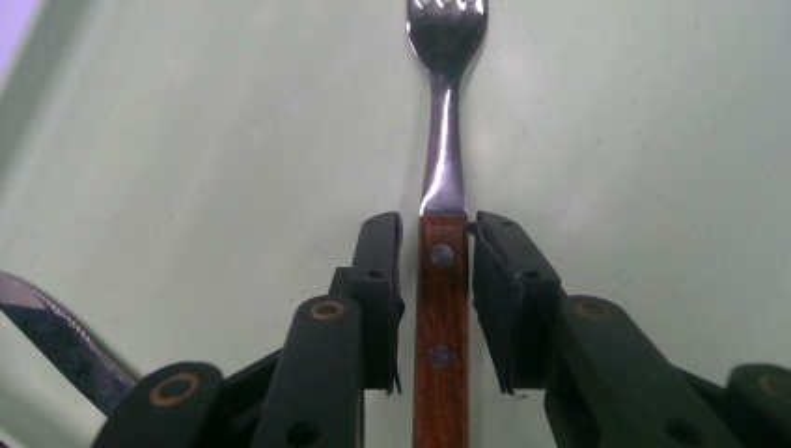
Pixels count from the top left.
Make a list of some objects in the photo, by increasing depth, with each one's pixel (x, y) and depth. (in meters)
1. fork with wooden handle: [444, 36]; 0.121 m
2. serrated metal knife: [60, 336]; 0.137 m

